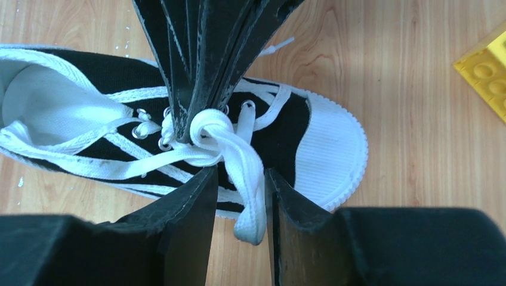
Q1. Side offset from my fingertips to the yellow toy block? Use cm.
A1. right: 17.4 cm

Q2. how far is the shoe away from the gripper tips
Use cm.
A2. 11.9 cm

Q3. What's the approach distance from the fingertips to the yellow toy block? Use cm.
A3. 8.0 cm

